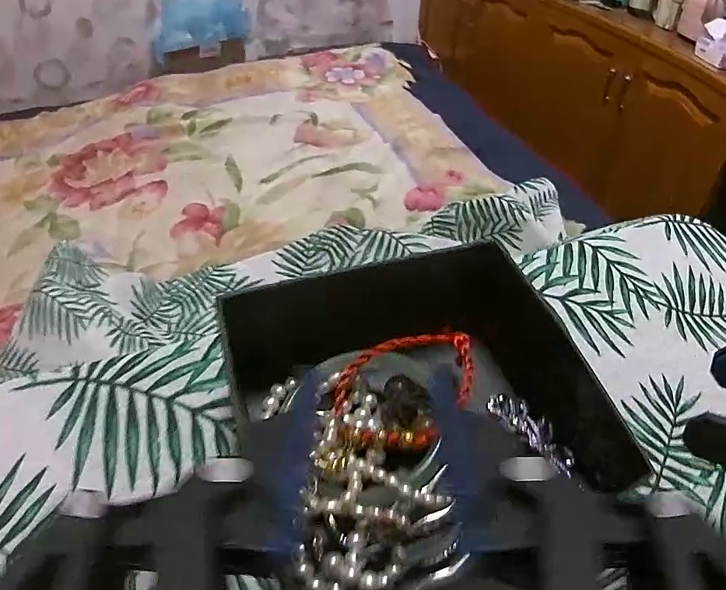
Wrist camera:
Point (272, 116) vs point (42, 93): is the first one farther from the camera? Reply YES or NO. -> NO
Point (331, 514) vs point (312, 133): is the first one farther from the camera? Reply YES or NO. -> NO
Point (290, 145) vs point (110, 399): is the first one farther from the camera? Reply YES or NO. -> YES
